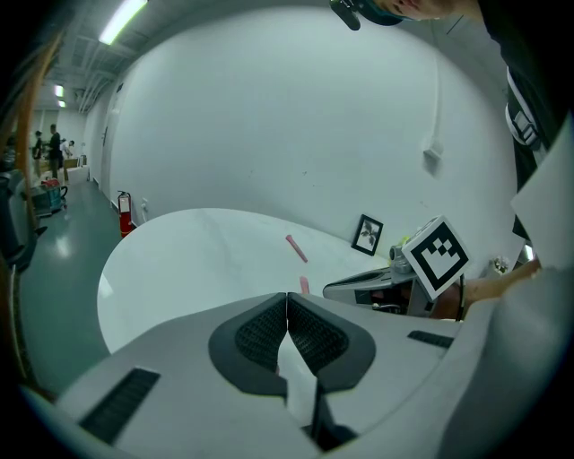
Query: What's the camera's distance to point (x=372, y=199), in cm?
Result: Looks like 54.5 centimetres.
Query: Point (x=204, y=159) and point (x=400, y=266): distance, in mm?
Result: Just about 900 millimetres.
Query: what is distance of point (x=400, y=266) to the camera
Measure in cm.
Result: The depth is 13.6 centimetres.
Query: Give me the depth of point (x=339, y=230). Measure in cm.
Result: Approximately 61.2 centimetres.
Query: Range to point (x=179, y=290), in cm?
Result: Depth: 15.0 centimetres.
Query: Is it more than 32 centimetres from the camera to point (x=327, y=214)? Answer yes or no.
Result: Yes
